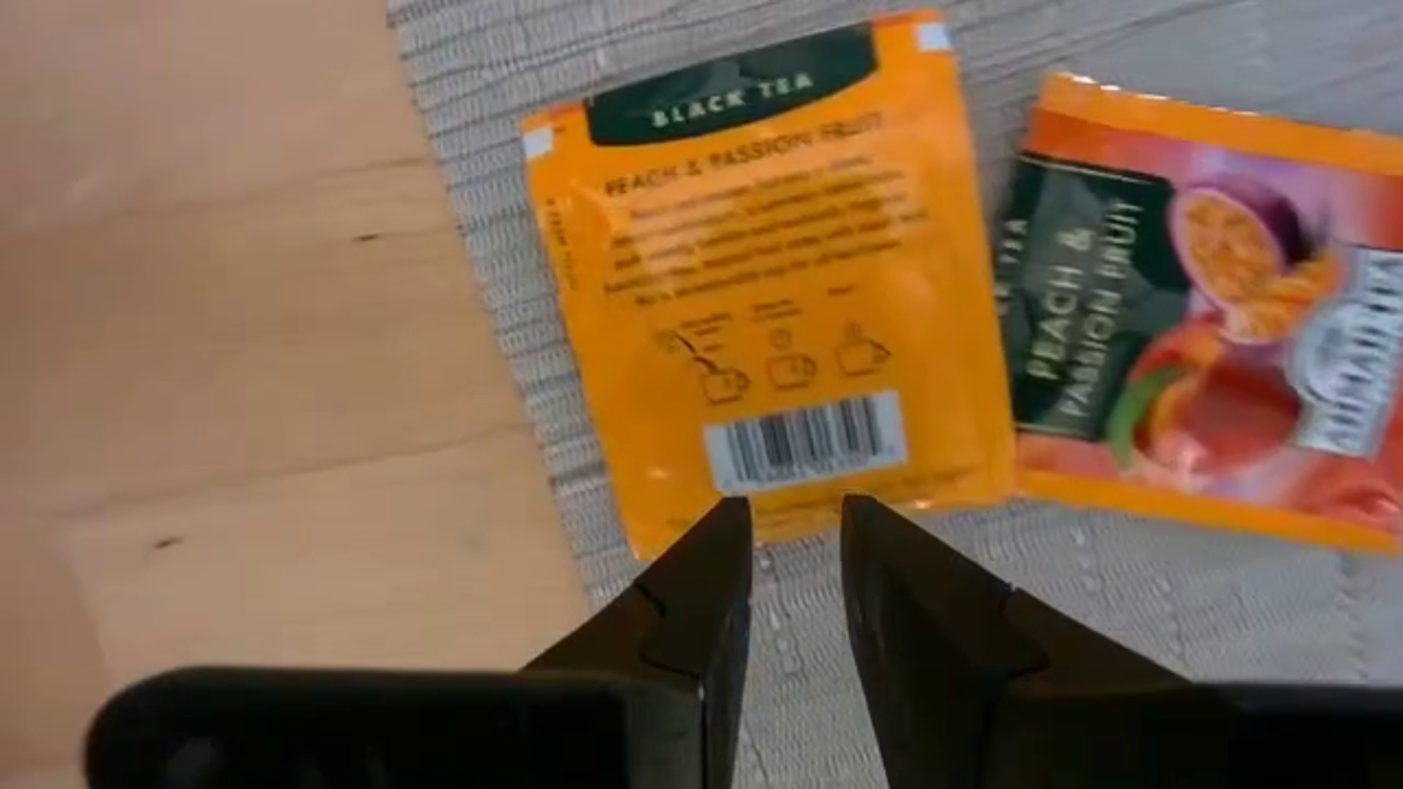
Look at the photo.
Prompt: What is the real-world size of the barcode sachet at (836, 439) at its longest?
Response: 3.1 cm

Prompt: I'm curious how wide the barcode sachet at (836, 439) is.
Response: 1.2 cm

